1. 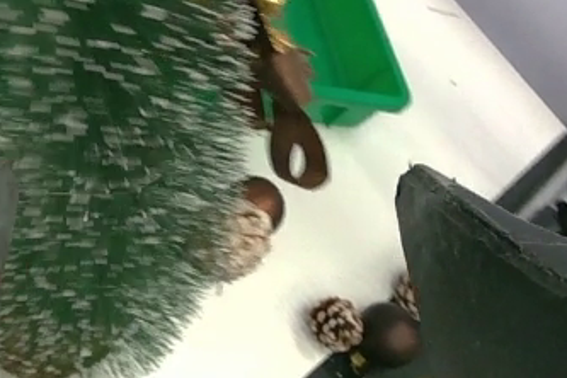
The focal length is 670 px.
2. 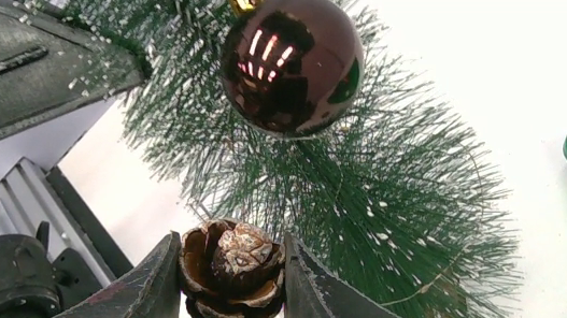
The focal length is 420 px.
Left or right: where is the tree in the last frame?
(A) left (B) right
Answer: B
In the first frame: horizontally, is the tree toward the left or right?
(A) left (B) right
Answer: A
